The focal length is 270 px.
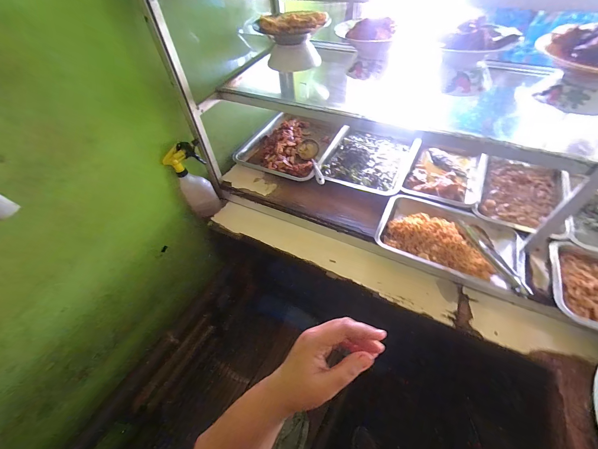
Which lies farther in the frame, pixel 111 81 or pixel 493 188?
pixel 493 188

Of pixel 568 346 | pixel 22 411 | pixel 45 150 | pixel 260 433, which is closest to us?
pixel 260 433

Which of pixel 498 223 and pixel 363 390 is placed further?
pixel 498 223

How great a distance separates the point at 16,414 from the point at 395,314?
2.872 ft

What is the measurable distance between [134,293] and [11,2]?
2.087ft

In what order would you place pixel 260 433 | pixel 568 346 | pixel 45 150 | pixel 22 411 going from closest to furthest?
pixel 260 433
pixel 45 150
pixel 568 346
pixel 22 411

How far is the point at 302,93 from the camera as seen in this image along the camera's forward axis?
102.4 centimetres

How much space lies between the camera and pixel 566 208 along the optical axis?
514 mm

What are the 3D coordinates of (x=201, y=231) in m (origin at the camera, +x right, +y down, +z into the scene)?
(-0.305, 0.020, 0.855)

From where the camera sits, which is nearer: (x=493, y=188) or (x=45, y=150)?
(x=45, y=150)

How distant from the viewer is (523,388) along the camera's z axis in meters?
0.504

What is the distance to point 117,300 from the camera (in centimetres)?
72.7

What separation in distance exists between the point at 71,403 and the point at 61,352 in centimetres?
16.6

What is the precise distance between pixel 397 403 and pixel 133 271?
72.7 cm

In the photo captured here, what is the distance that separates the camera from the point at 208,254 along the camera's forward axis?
2.928 feet

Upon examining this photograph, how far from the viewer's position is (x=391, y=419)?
1.774 feet

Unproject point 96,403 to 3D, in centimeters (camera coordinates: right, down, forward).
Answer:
(-55.5, 49.1, 74.7)

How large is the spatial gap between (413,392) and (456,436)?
3.66 inches

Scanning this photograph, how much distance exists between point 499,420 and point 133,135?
1.000 meters

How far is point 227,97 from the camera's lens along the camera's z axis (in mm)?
706

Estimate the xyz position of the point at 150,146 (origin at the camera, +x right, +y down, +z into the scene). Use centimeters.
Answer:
(-40.8, -21.6, 75.1)

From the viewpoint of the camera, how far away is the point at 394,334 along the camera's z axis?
23.72 inches

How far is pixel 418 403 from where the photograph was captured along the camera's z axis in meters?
0.548
